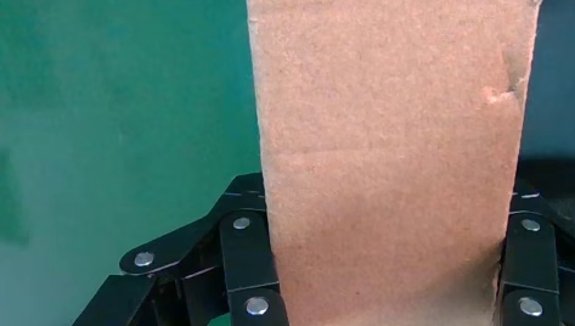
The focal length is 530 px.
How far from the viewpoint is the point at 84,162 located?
918 mm

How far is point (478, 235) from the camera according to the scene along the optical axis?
115mm

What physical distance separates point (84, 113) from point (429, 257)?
843 mm

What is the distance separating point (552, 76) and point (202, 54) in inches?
17.26

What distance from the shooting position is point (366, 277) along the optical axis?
0.123 meters

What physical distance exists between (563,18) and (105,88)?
0.647 metres

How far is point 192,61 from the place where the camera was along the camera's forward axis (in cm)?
73.1

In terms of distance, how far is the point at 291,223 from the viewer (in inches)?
4.61

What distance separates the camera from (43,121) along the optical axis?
3.066ft

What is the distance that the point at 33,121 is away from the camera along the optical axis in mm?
946

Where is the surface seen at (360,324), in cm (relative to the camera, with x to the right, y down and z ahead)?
(1.8, 4.0, 13.0)

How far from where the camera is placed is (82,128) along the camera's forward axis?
893mm

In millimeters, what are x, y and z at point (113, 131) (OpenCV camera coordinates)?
(-272, -50, 859)

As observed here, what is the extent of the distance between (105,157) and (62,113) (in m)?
0.104

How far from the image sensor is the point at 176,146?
79.9 cm

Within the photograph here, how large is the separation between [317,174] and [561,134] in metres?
0.487

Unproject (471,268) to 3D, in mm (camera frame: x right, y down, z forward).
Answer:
(42, 24, 120)
